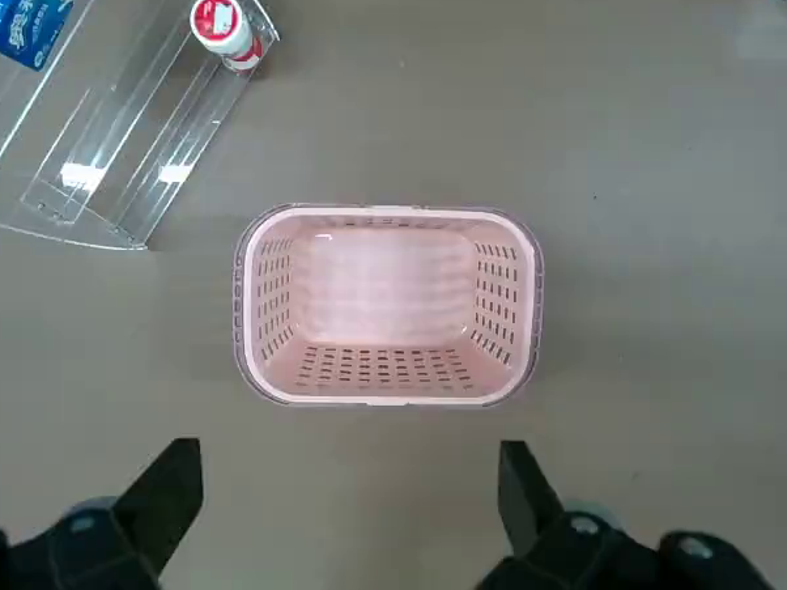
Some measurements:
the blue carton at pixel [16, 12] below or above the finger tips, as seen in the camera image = above
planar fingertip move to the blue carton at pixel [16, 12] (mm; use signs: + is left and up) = 272, 226
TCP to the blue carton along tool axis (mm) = 253
